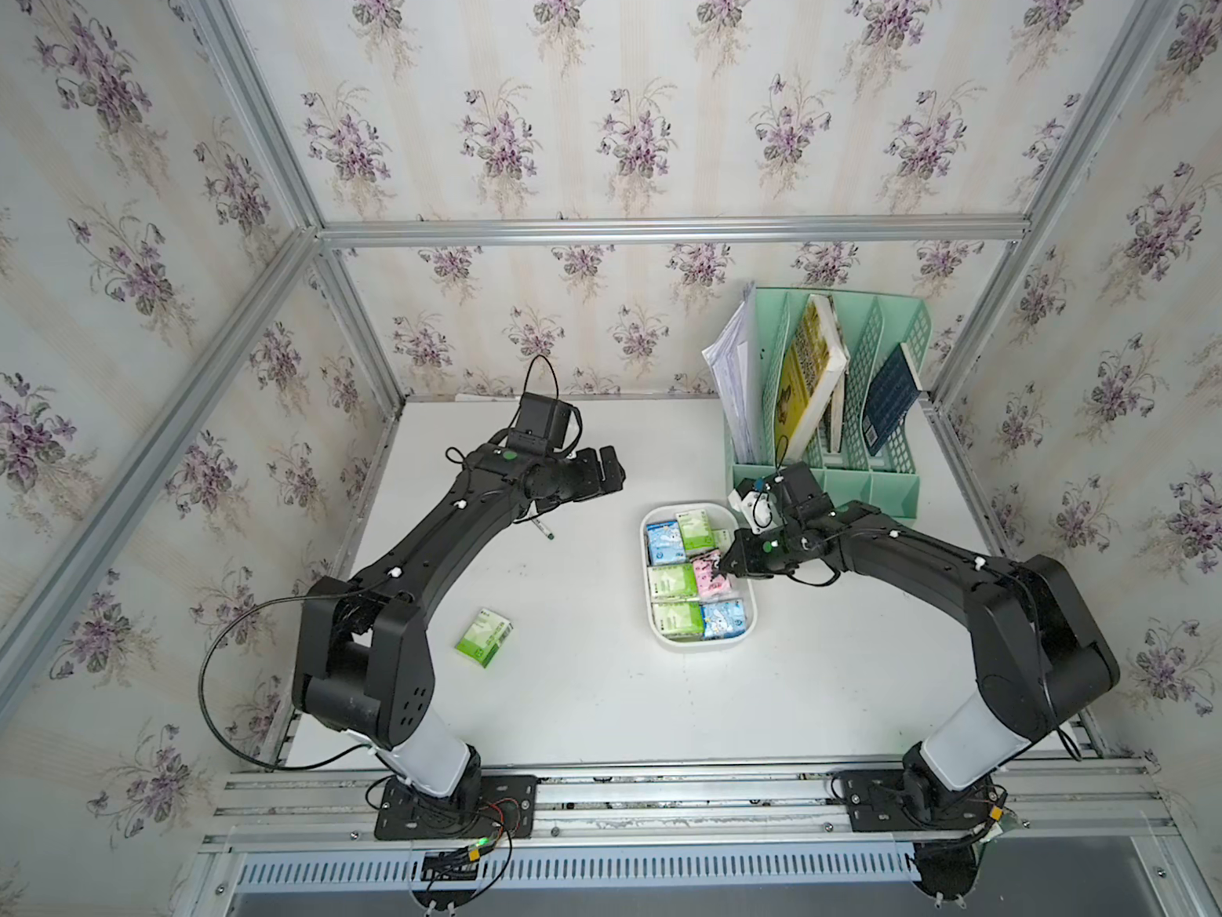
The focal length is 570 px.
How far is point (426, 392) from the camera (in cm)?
125.5
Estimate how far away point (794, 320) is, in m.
1.071
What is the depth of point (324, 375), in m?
1.024
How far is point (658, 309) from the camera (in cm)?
112.1
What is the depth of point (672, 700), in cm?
84.4
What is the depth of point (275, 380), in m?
0.893
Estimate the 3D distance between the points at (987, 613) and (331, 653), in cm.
52.3
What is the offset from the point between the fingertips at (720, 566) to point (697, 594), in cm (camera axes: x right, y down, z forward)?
-3.6, 4.1, -0.7
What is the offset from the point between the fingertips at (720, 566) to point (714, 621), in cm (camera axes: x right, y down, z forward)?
-1.0, 8.1, -1.6
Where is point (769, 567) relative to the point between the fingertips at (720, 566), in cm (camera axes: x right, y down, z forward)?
5.7, -1.9, -9.8
